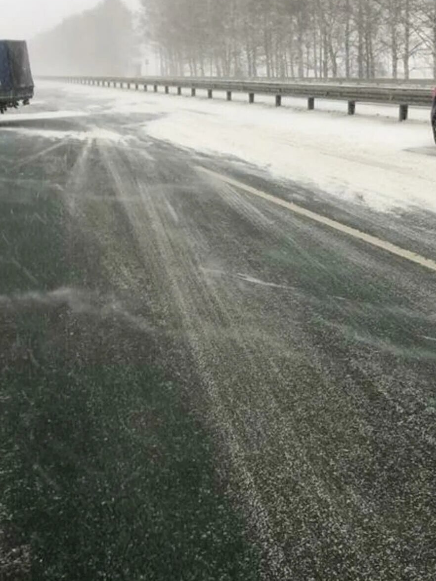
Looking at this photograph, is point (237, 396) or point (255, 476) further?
point (237, 396)

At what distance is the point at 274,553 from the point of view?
7.17ft

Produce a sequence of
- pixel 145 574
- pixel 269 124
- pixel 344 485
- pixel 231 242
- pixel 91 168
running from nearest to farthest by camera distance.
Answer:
pixel 145 574 < pixel 344 485 < pixel 231 242 < pixel 91 168 < pixel 269 124

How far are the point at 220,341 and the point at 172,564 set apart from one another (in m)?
2.05

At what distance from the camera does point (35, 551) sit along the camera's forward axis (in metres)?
2.25

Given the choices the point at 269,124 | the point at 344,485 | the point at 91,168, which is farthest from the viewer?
the point at 269,124

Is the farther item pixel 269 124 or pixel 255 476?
pixel 269 124

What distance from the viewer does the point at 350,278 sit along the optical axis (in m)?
5.30

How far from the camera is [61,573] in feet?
6.98

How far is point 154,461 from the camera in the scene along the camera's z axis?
9.05 ft

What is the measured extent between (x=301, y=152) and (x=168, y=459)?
1148 centimetres

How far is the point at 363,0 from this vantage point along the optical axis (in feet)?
153

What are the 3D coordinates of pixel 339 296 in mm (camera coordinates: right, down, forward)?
(878, 48, 4863)

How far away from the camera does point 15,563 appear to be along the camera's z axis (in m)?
2.20

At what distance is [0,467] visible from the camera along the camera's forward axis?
110 inches

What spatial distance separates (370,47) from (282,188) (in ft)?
142

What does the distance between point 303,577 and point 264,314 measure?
2.59 meters

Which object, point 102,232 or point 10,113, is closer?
point 102,232

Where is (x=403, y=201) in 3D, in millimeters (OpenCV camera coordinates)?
(2283, -1085, 8386)

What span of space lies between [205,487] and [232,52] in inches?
2976

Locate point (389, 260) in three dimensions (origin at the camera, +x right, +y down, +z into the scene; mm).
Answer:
(1464, -255, 5783)

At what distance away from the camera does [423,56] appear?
146 feet

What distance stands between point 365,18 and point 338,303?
47427mm
